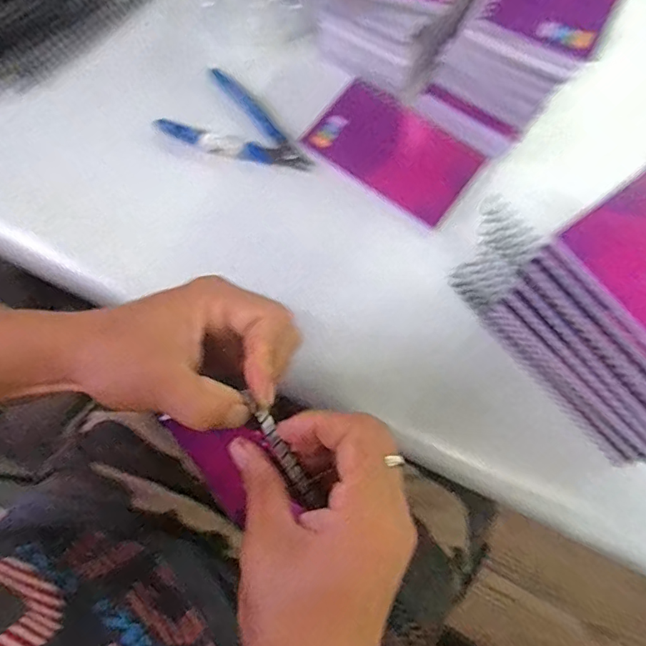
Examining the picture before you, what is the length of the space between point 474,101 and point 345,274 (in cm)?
16.0

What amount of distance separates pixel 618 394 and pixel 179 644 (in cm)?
28.3

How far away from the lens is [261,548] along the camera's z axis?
0.20 meters

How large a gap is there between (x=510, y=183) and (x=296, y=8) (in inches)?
8.77

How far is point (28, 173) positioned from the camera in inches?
15.66

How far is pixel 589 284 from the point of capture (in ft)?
0.86

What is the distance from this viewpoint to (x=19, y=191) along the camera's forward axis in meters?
0.39

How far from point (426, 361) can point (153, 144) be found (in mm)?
271

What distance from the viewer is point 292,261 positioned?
37.3cm

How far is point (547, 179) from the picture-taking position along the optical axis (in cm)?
38.8

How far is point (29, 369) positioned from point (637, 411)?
0.33 m

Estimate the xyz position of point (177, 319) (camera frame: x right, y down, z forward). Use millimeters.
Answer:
(-67, -1, 231)

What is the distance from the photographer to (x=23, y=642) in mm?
226

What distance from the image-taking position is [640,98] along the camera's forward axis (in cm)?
38.5

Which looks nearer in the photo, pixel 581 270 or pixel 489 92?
pixel 581 270

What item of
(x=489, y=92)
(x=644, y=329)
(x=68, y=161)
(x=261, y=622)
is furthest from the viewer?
(x=68, y=161)

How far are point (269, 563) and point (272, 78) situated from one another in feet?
1.23

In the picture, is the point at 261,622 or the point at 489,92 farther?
the point at 489,92

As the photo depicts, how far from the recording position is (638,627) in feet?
2.82

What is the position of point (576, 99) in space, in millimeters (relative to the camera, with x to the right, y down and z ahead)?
(195, -171, 384)

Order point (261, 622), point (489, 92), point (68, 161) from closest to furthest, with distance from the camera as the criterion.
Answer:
point (261, 622), point (489, 92), point (68, 161)

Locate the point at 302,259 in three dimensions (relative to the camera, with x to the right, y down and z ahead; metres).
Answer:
(-0.015, -0.047, 0.372)

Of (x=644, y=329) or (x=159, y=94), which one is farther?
(x=159, y=94)
